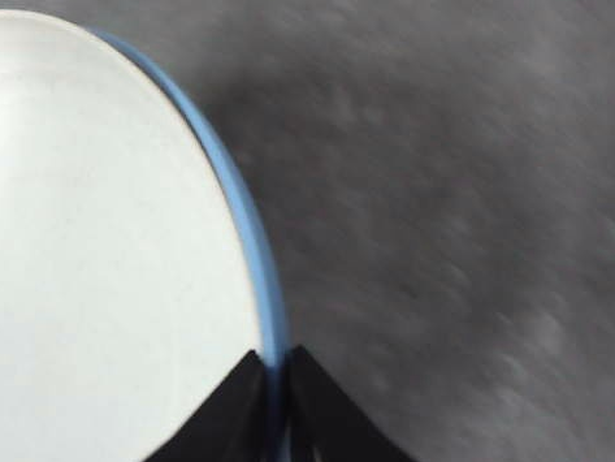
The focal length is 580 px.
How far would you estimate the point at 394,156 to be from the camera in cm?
26.8

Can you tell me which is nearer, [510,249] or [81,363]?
[81,363]

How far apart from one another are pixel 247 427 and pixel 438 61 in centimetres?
22.3

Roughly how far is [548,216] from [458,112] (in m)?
0.060

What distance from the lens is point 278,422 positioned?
0.113 metres

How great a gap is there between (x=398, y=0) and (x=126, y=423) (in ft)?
0.763

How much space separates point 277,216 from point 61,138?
133mm

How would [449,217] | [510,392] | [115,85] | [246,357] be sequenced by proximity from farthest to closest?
[449,217], [510,392], [115,85], [246,357]

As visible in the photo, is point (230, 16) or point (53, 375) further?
point (230, 16)

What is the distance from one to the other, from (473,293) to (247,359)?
14.9 cm

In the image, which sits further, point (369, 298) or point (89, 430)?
point (369, 298)

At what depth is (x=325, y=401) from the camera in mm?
97

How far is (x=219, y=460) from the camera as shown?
0.079m

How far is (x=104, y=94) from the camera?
5.83 inches

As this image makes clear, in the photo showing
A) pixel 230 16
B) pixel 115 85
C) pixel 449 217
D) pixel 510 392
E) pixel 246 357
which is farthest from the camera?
pixel 230 16

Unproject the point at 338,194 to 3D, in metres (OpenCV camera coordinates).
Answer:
(0.014, -0.017, 0.272)

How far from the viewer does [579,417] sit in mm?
217

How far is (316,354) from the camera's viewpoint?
0.255m

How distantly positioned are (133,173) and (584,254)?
0.173 metres

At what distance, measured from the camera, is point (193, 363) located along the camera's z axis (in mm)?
143

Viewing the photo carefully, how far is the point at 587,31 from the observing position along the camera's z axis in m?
0.254

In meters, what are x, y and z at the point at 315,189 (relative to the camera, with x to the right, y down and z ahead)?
(0.004, -0.020, 0.278)

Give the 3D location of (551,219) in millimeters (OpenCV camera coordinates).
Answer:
(96, -5, 238)
